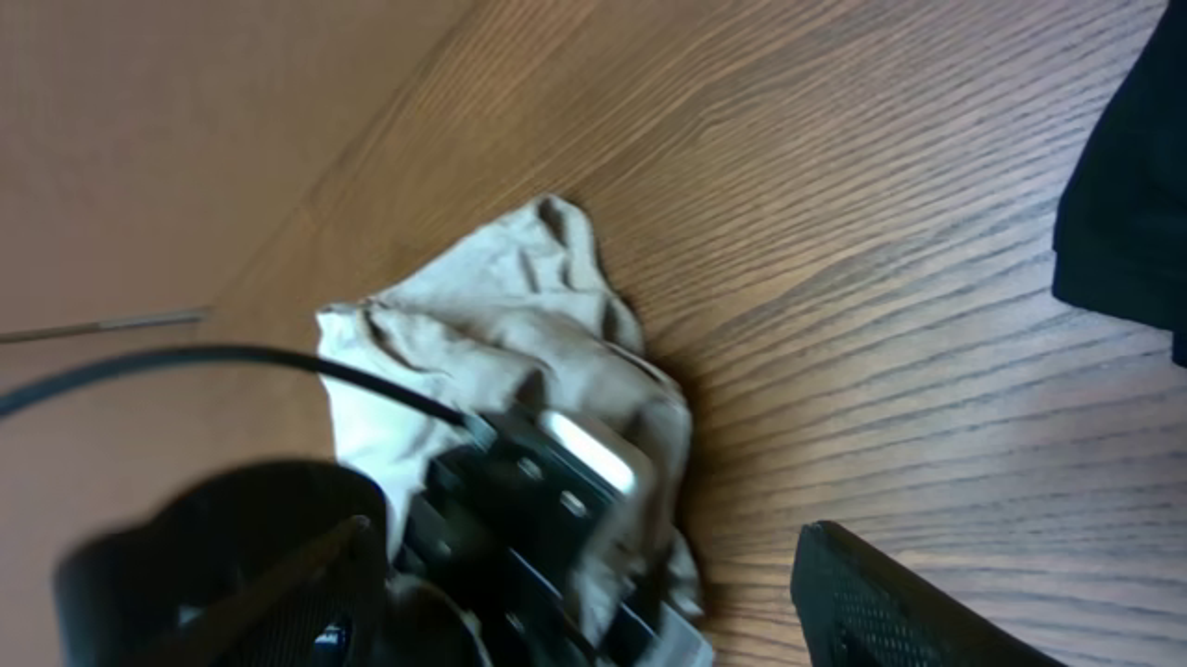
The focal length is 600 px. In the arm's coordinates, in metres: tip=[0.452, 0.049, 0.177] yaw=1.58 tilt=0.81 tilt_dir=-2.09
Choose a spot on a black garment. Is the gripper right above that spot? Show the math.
Black garment: pixel (1123, 204)
Where the gripper would land: (913, 402)
Error right in the image ≈ 0.059 m
Error up in the image ≈ 0.068 m
Image right, in the arm's axes = (cos(yaw), sin(yaw)) = (cos(1.58), sin(1.58)) = (-0.009, 1.000)
Image up, in the arm's axes = (-sin(yaw), cos(yaw)) = (-1.000, -0.009)
Move = error right * image right + error up * image up = 0.059 * (-0.009, 1.000) + 0.068 * (-1.000, -0.009) = (-0.069, 0.058) m
Goal = tip + move = (0.452, 0.049) + (-0.069, 0.058) = (0.383, 0.107) m
Length of the move = sqrt((-0.069)^2 + 0.058^2) = 0.090 m
Lined up (within 0.02 m)? 0.090 >= 0.02, so no
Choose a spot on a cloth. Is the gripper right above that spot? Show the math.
Cloth: pixel (542, 358)
Where the gripper would land: (913, 402)
Error right in the image ≈ -0.156 m
Error up in the image ≈ 0.009 m
Image right, in the arm's axes = (cos(yaw), sin(yaw)) = (cos(1.58), sin(1.58)) = (-0.009, 1.000)
Image up, in the arm's axes = (-sin(yaw), cos(yaw)) = (-1.000, -0.009)
Move = error right * image right + error up * image up = -0.156 * (-0.009, 1.000) + 0.009 * (-1.000, -0.009) = (-0.008, -0.156) m
Goal = tip + move = (0.452, 0.049) + (-0.008, -0.156) = (0.444, -0.107) m
Length of the move = sqrt((-0.008)^2 + (-0.156)^2) = 0.156 m
Lined up (within 0.02 m)? 0.156 >= 0.02, so no
